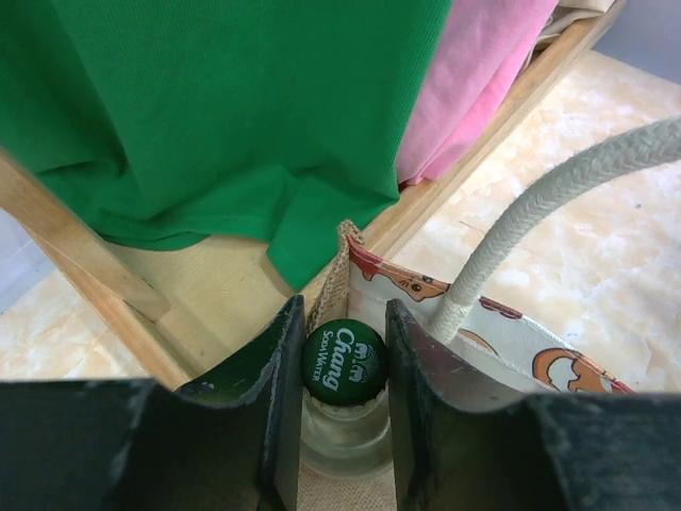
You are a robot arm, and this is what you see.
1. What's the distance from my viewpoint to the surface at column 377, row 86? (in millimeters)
Its depth is about 199 millimeters.
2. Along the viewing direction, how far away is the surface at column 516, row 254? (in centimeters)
Looks like 32.6 centimeters.
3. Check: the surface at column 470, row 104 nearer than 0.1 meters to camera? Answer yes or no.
No
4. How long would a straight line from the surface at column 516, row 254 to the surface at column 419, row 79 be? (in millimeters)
Roughly 186 millimeters in a straight line.
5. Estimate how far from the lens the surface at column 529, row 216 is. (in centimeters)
Looks like 10.8 centimeters.
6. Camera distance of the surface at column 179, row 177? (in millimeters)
I'd estimate 277 millimeters.
